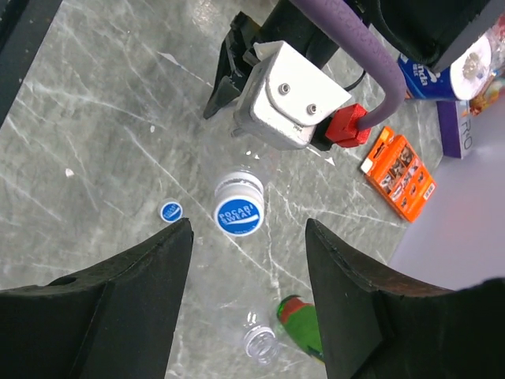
To get the bottle cap at x=239, y=213 sharp after focusing on the green bottle at x=297, y=316, would the focus have to move closer in? Answer: Yes
If this scene were split into depth-ordered layers for compositing, would the layer for the bottle cap at x=239, y=213 sit above the layer for the green bottle at x=297, y=316? Answer: Yes
Scanning this photo from bottom to top, which do you reach first, the bottle cap at x=239, y=213 or the green bottle at x=297, y=316? Answer: The green bottle
